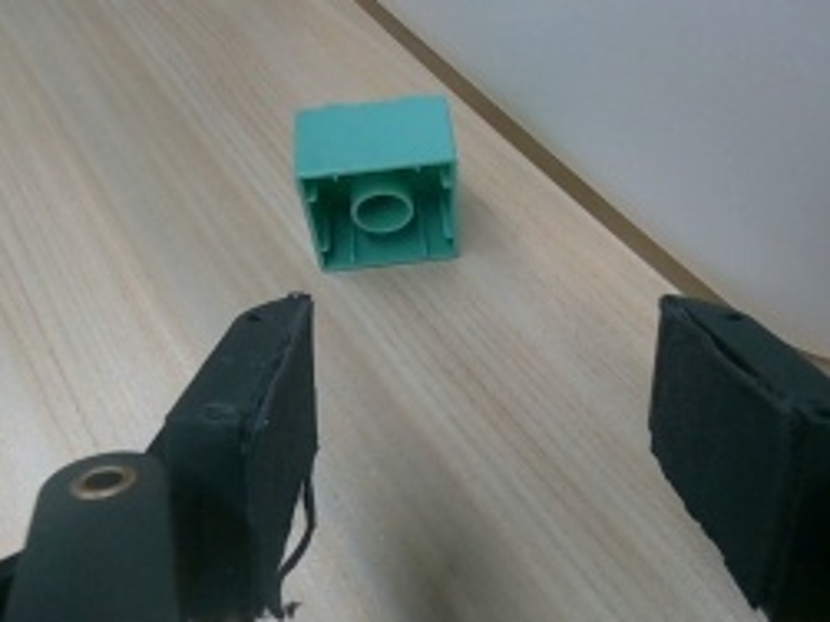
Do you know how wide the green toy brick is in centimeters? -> The real width of the green toy brick is roughly 3.1 centimeters.
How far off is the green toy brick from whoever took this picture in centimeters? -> The green toy brick has a depth from the camera of 14.0 centimeters.
